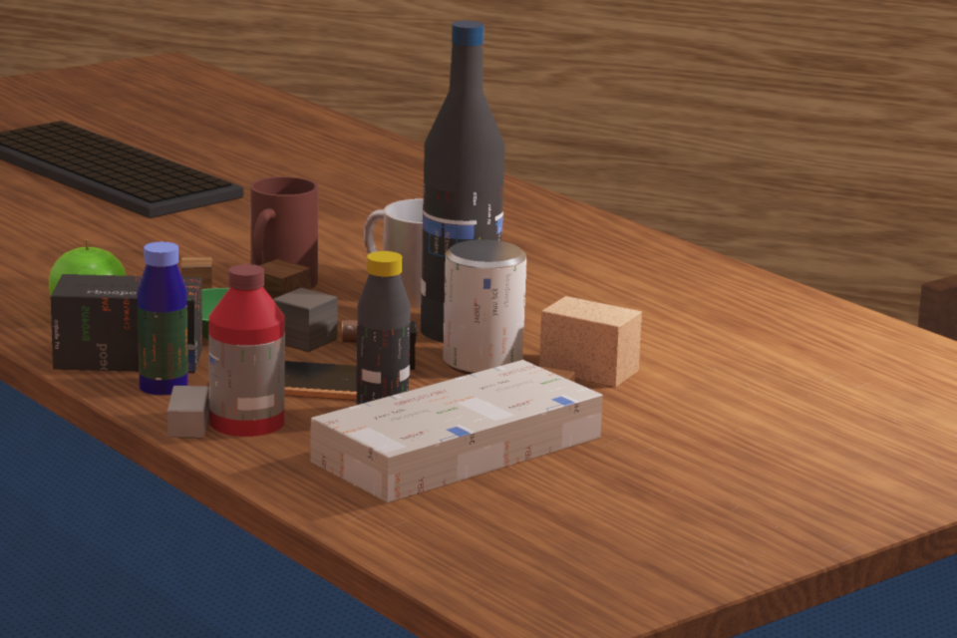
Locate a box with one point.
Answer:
(591, 340)

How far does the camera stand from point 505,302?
2.22 metres

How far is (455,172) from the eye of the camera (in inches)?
89.25

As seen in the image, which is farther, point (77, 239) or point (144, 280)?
point (77, 239)

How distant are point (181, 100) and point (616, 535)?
139.9 centimetres

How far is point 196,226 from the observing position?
8.684 ft

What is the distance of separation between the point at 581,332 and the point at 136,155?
816 mm

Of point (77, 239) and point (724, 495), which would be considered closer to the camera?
point (724, 495)

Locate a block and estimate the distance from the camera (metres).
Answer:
(308, 318), 2.279 metres

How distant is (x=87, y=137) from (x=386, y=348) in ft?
3.04

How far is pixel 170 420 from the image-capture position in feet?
6.82

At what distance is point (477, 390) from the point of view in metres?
2.10

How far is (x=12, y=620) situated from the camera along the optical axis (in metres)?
3.80

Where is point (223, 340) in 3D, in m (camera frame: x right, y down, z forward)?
(-0.215, 0.018, 2.068)

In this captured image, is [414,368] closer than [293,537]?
No

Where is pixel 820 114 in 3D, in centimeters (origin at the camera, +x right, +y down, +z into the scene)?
(65.7, -39.3, 469.3)

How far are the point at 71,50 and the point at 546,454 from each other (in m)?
3.33

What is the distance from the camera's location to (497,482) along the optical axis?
2.01 meters

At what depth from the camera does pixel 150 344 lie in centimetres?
216.3
